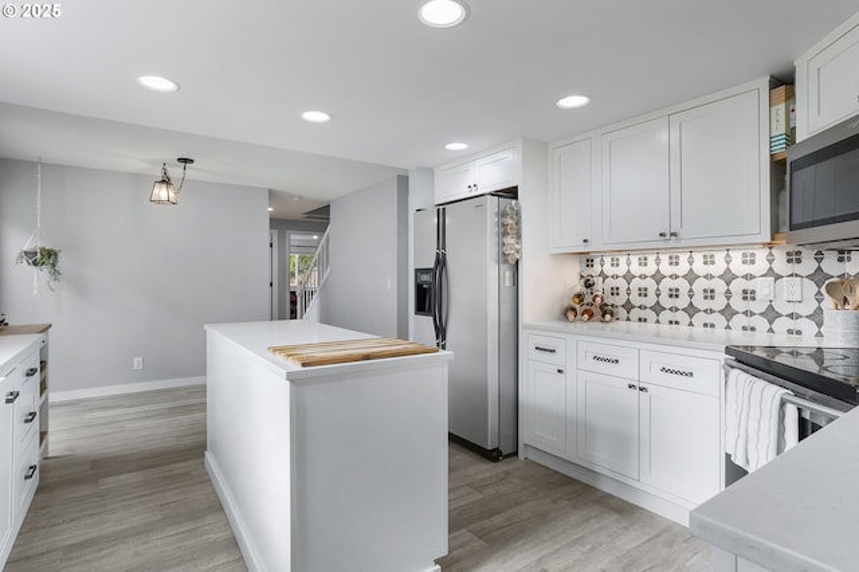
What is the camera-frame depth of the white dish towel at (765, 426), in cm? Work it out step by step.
Edges: (749, 374), (749, 473)
Actual size across the view ≈ 37.4 cm
Size in pixels = 473 − 374 = 99 px
Focal length ≈ 460 px
Depth = focal length × actual size ÷ size in pixels = 460 × 37.4 ÷ 99 = 173.8 cm
